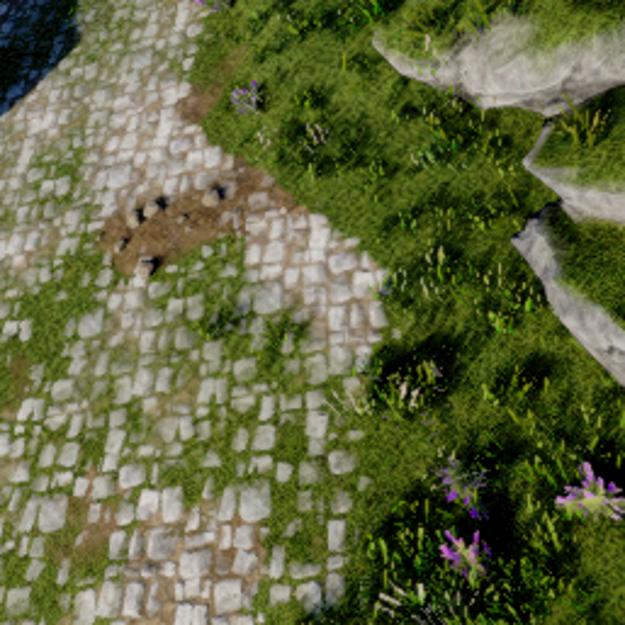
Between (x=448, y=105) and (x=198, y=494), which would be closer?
(x=198, y=494)

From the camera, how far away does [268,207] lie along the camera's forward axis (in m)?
11.5

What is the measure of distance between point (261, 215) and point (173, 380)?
2779mm

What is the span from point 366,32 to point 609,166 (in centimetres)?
537

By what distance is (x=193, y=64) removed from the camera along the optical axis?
13.6 m

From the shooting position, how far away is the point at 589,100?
383 inches

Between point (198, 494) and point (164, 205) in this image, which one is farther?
point (164, 205)

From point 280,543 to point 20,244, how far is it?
6.89 meters

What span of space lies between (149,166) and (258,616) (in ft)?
24.0

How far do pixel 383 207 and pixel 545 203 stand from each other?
2190mm

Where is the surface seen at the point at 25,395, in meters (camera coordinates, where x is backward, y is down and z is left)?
(-11.16, 1.14, 4.13)

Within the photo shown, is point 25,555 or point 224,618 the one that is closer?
point 224,618

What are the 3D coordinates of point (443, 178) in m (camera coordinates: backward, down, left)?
(-10.85, -1.91, -1.83)

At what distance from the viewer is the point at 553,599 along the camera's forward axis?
7.82 m

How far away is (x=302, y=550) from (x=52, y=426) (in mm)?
4094

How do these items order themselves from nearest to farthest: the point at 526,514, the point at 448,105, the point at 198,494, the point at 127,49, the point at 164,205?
the point at 526,514
the point at 198,494
the point at 448,105
the point at 164,205
the point at 127,49

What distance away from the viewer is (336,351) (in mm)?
10039

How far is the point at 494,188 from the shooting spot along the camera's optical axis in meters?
10.5

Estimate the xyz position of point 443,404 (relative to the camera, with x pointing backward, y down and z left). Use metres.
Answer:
(-9.36, 1.06, -1.54)

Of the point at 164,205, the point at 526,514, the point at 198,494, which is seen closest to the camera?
the point at 526,514

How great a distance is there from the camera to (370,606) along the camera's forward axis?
8.46 m

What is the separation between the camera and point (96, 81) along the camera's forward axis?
14.2 m

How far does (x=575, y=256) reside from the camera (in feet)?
26.8
